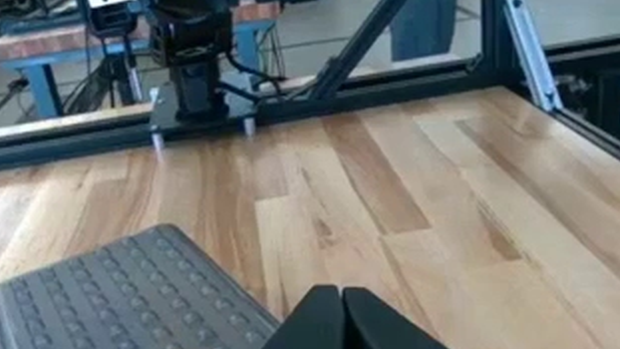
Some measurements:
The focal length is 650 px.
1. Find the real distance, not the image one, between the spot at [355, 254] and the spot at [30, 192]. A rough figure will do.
It comes to 39 centimetres.
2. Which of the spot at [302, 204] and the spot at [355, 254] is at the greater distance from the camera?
The spot at [302, 204].
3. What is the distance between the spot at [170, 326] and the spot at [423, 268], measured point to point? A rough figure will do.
I'd say 20 centimetres.
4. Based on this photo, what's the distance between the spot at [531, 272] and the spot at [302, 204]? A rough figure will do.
Straight line: 21 centimetres.
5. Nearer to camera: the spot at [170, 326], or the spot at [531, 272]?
It's the spot at [170, 326].
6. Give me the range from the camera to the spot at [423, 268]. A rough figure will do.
The camera is 45 centimetres from the spot at [423, 268].
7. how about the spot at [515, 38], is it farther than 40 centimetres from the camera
Yep
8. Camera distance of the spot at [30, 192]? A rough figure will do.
That's 68 centimetres.
